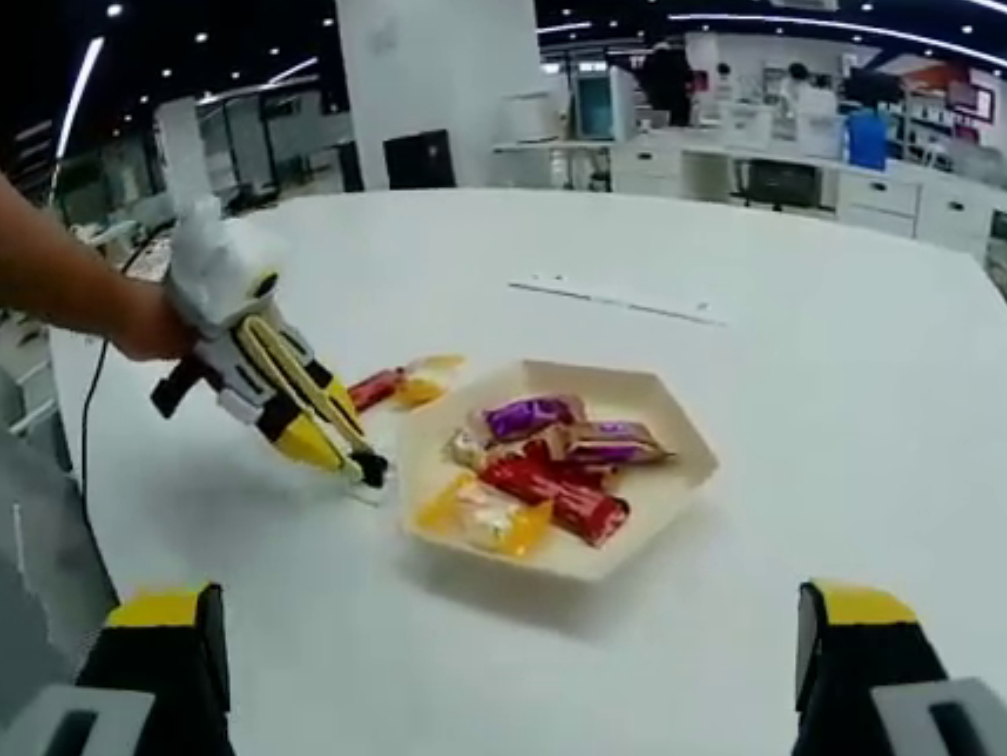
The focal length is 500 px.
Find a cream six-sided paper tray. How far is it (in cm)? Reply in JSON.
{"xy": [618, 395], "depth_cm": 38.6}
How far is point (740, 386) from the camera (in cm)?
40.4
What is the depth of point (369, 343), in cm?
55.4
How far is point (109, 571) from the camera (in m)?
0.27
